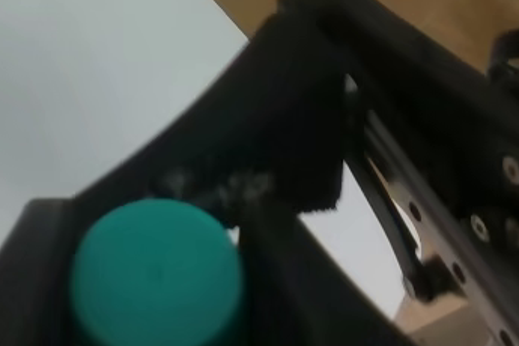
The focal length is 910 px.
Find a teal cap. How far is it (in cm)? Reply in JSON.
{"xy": [158, 271], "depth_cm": 10.3}
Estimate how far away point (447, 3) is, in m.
2.986
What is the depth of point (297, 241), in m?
0.105
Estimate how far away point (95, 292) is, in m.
0.102
